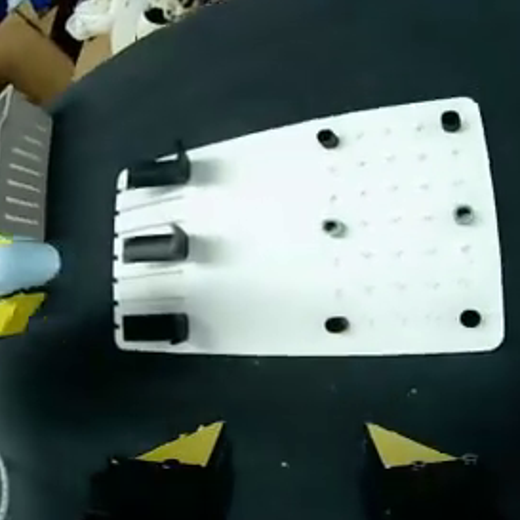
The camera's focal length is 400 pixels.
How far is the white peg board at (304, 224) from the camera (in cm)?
27.1
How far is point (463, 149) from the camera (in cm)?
22.2
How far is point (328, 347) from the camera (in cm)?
24.9
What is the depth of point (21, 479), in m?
0.420
